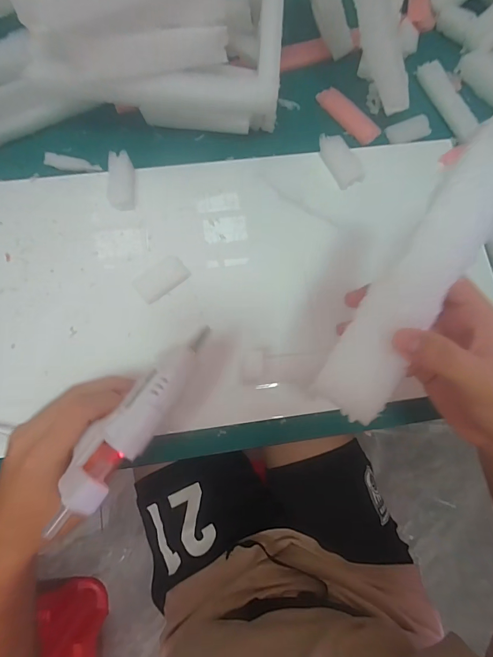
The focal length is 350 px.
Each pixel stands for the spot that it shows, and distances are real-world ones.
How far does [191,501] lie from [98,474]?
0.900ft

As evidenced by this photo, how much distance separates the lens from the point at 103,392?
0.26 metres

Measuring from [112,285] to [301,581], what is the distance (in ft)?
1.32

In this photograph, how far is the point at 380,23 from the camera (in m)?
0.37

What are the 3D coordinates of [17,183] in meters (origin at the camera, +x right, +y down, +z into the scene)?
(-0.263, -0.167, 0.407)

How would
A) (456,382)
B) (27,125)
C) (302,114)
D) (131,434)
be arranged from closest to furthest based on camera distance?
1. (456,382)
2. (131,434)
3. (27,125)
4. (302,114)

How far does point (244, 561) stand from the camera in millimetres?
441

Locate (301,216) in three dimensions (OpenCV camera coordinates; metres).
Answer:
(0.062, -0.127, 0.403)

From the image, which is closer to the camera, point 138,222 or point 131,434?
point 131,434

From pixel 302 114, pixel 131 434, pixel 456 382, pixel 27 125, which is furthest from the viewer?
pixel 302 114

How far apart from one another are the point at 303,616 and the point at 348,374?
12.06 inches

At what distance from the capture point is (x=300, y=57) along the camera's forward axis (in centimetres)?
45.9

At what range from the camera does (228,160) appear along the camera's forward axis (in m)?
0.43

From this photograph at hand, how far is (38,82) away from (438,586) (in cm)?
135.0

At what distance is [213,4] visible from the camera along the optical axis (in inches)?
12.75

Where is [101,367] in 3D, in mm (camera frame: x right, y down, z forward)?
(-146, 40, 356)

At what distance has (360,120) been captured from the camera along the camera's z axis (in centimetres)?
44.0

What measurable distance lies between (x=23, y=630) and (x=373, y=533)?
0.38 m

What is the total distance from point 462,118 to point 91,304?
496 millimetres

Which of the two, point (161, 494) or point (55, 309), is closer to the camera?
point (55, 309)

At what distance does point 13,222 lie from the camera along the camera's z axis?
1.286ft

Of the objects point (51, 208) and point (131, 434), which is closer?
point (131, 434)

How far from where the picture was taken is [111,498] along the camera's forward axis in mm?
1025
